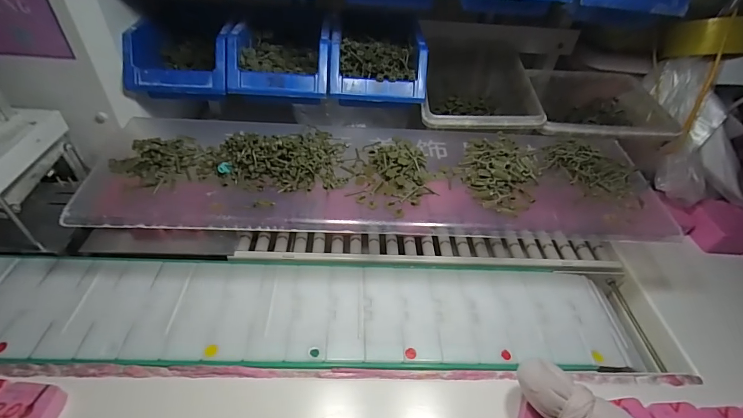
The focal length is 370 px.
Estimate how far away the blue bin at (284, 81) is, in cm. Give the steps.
Endpoints: (227, 59), (328, 59)
True size ≈ 13.8 cm
Apparent size = 328 - 227 = 101 px
Depth = focal length * true size / apparent size = 370 * 13.8 / 101 = 50.6 cm
